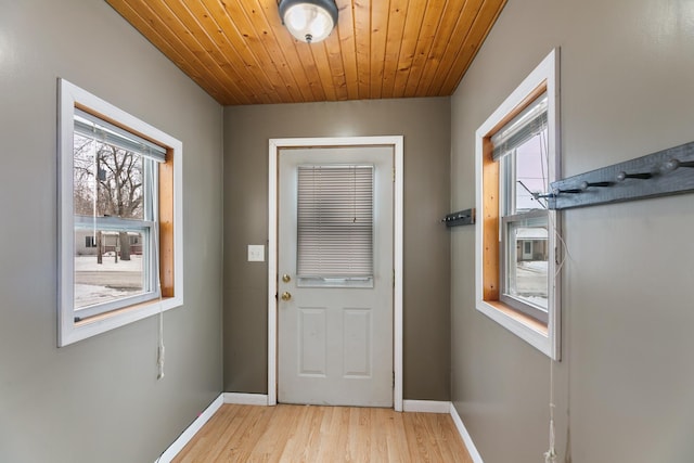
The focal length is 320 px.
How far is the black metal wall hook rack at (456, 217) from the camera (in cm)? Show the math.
Edges: (442, 220), (475, 215)
Physical span ≈ 22.5 cm
Span in the image = √((475 − 442)² + (220 − 215)²) = 33 px
Depth = focal length × physical span ÷ span in the image = 320 × 22.5 ÷ 33 = 218.2 cm
